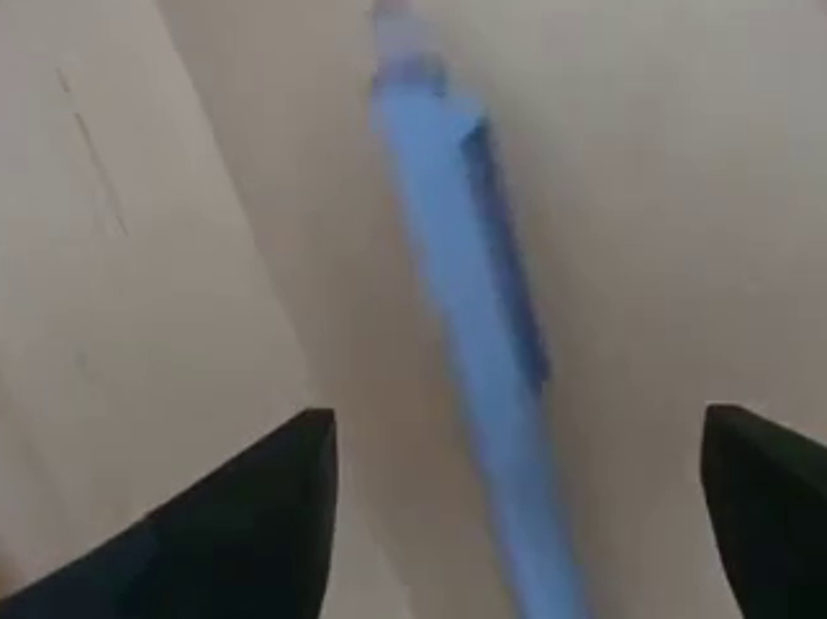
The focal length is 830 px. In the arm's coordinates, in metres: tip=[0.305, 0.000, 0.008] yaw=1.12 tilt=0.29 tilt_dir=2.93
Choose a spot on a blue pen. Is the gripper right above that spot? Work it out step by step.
Blue pen: at (499, 383)
Spot straight below the gripper: (540, 430)
Error right in the picture ≈ -0.006 m
Error up in the picture ≈ 0.007 m
Picture right, in the arm's axes = (cos(yaw), sin(yaw)) = (cos(1.12), sin(1.12)) = (0.436, 0.900)
Picture up, in the arm's axes = (-sin(yaw), cos(yaw)) = (-0.900, 0.436)
Move = error right * picture right + error up * picture up = -0.006 * (0.436, 0.900) + 0.007 * (-0.900, 0.436) = (-0.009, -0.002) m
New position = tip + move = (0.305, 0.000) + (-0.009, -0.002) = (0.296, -0.002) m
Length of the move = sqrt((-0.009)^2 + (-0.002)^2) = 0.009 m
Lined up (within 0.02 m)? 0.009 < 0.02, so yes
